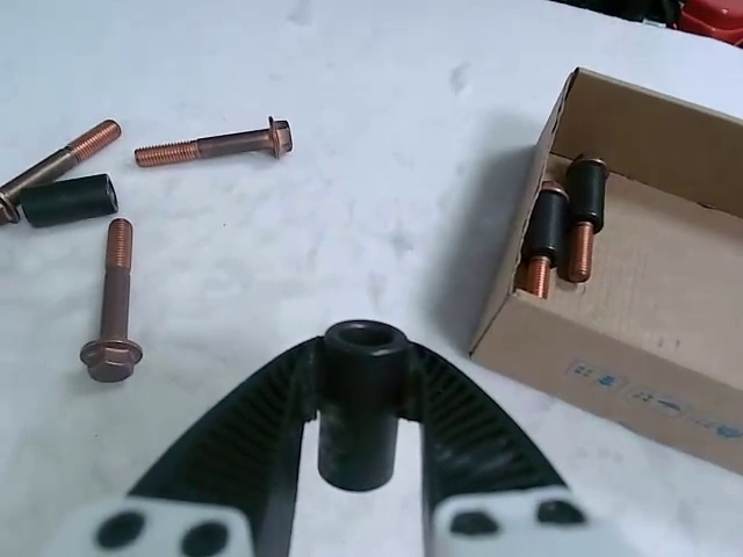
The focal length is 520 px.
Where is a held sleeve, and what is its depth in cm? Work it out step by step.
Pixel: (359, 424)
Edges: (320, 404), (402, 407)
Apparent span = sqrt((402 - 320)^2 + (407 - 404)^2) = 82 px
Physical span ≈ 1.9 cm
Distance = focal length * physical span / apparent span = 520 * 1.9 / 82 = 12.0 cm
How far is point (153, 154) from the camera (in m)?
0.234
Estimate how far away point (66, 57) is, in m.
0.272
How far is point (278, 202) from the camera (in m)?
0.236
